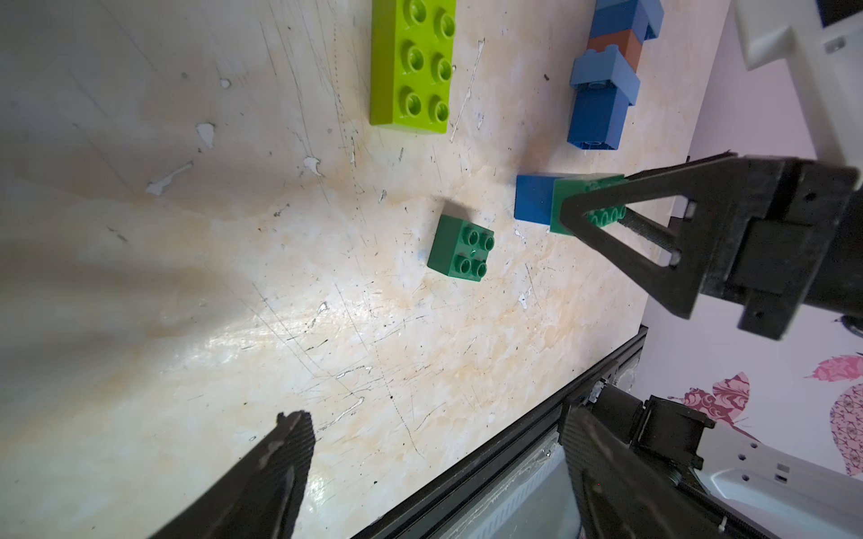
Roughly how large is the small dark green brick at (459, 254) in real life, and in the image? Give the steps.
Actual size ≈ 3.0 cm
Edges: (453, 276), (469, 222)
Apparent size = sqrt((469 - 453)^2 + (276 - 222)^2) = 56 px
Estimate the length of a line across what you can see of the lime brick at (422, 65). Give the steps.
Actual size ≈ 3.5 cm
Edges: (371, 64), (452, 66)
Apparent size = sqrt((452 - 371)^2 + (66 - 64)^2) = 81 px
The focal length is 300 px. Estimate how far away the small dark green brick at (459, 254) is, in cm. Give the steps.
Depth = focal length * actual size / apparent size = 300 * 3.0 / 56 = 16.1 cm
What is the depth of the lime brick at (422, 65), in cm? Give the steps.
Depth = focal length * actual size / apparent size = 300 * 3.5 / 81 = 13.0 cm
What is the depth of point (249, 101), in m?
0.107
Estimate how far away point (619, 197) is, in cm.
15.7
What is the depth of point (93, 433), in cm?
10.0
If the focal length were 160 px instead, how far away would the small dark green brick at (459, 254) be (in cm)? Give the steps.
Depth = focal length * actual size / apparent size = 160 * 3.0 / 56 = 8.6 cm
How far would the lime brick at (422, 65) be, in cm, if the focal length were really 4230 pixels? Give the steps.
Depth = focal length * actual size / apparent size = 4230 * 3.5 / 81 = 182.8 cm
